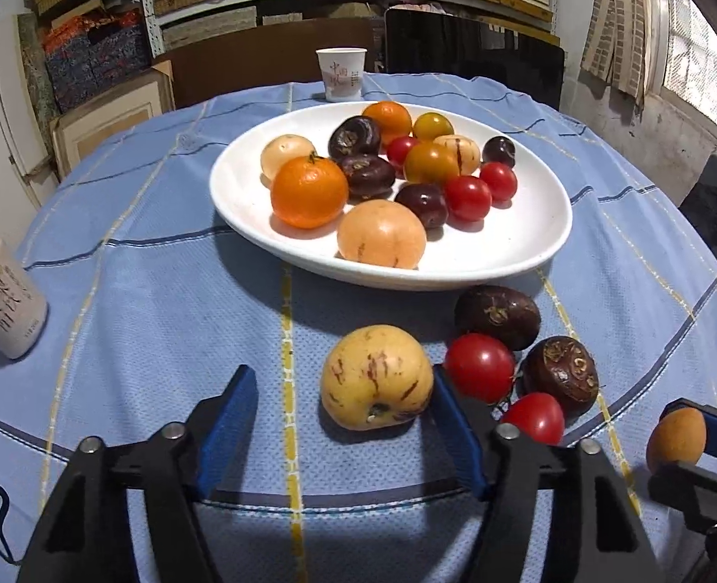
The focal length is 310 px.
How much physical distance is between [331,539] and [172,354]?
0.114 m

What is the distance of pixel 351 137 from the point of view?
0.713 ft

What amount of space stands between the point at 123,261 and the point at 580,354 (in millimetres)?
284

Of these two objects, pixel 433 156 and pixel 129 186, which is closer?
pixel 433 156

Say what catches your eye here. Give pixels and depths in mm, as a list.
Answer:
- paper cup (342, 75): 353 mm
- white plate (517, 244): 171 mm

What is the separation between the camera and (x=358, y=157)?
7.70 inches

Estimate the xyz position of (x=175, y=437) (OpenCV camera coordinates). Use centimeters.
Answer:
(-4.9, 4.0, 6.5)

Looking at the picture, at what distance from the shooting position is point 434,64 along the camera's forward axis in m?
0.979

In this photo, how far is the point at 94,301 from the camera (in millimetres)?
152

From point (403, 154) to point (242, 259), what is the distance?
137 millimetres

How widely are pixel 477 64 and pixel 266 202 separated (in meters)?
1.354

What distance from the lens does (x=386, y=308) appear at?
154 mm

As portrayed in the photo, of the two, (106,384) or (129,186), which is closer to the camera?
(106,384)

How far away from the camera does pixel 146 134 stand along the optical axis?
368 millimetres

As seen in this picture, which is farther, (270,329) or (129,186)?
(129,186)

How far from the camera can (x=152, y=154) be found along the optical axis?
1.006 feet

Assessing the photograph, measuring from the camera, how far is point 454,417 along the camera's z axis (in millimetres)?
87

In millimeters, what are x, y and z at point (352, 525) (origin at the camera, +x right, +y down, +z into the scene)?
(-1, 87, 90)
